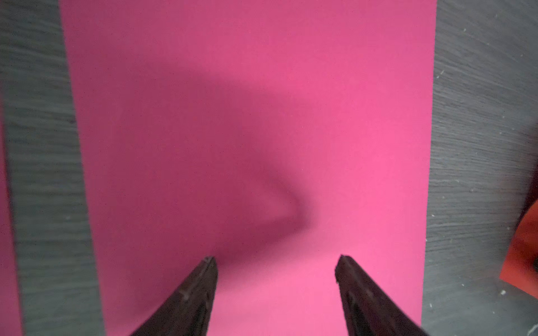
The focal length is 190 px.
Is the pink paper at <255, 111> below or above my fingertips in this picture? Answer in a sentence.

The pink paper at <255, 111> appears above the fingertips in the picture.

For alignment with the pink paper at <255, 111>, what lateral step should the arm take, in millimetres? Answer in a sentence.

The lateral move that lines the hand up with the pink paper at <255, 111> is 9 mm to the left.

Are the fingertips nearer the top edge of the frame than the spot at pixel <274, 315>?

Yep.

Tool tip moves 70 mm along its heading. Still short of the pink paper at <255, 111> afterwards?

Nope.

